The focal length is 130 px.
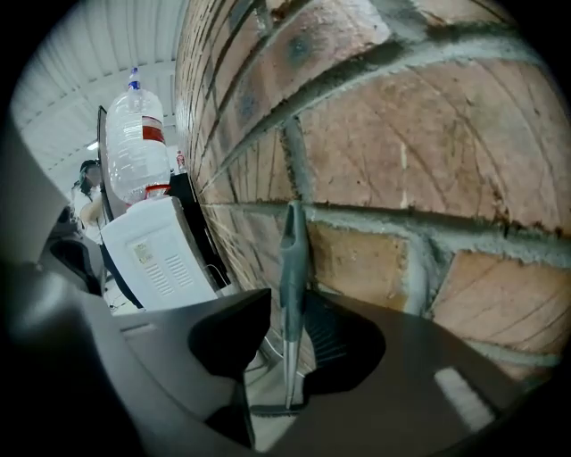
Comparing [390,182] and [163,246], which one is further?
[163,246]

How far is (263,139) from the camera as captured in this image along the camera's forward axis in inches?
3.21

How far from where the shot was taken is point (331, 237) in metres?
0.070

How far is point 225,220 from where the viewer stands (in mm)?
288

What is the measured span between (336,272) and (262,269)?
0.142 metres

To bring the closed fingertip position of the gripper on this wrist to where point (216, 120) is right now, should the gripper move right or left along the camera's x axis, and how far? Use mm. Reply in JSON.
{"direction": "left", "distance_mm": 86}

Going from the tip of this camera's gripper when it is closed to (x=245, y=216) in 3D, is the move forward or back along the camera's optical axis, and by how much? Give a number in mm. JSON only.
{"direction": "forward", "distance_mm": 57}

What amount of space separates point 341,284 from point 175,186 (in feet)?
3.747

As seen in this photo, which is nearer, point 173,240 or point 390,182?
point 390,182

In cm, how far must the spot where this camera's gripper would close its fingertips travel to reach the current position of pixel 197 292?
48.6

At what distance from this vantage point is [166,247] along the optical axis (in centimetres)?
33.7

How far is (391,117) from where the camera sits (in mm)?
29

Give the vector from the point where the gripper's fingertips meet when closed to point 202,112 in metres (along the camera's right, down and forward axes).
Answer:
(-0.143, -0.254, 0.065)

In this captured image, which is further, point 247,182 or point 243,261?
point 243,261

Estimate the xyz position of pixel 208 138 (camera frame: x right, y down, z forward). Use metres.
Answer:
(-0.137, -0.150, 0.188)

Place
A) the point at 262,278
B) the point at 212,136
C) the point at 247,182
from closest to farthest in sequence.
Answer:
the point at 247,182 → the point at 212,136 → the point at 262,278

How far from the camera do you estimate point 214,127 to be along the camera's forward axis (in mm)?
147

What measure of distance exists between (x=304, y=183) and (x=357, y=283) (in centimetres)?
6.2

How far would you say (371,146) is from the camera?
0.126ft

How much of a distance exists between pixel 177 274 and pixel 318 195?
0.521 m

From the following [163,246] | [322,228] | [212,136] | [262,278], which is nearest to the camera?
[322,228]

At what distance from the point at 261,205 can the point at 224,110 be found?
0.379ft

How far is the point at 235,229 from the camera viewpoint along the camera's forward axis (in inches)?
9.36

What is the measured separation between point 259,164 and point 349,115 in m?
0.074

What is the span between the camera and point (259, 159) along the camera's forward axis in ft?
0.309

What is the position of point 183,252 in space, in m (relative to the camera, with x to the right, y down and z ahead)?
(-0.342, 0.087, 0.372)

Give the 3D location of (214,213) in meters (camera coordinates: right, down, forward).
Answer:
(-0.232, -0.038, 0.394)
